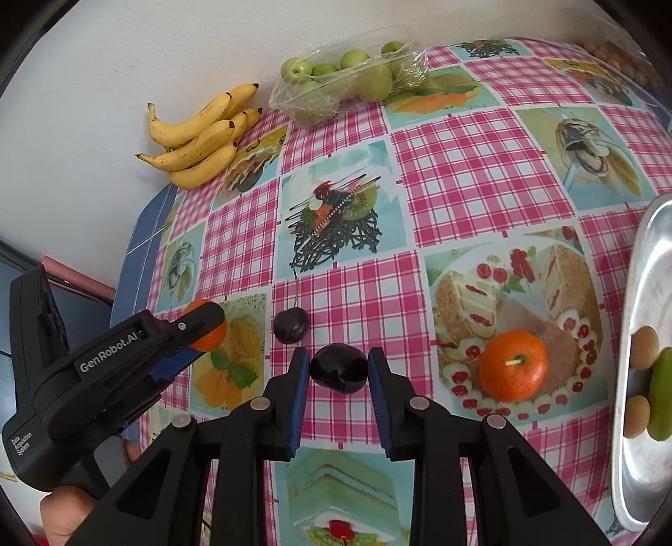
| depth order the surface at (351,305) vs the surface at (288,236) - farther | The surface at (288,236). |
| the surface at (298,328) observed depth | 17.1 centimetres. |
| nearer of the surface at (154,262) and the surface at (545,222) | The surface at (545,222). |
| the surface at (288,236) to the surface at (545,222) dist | 20.8 centimetres. |
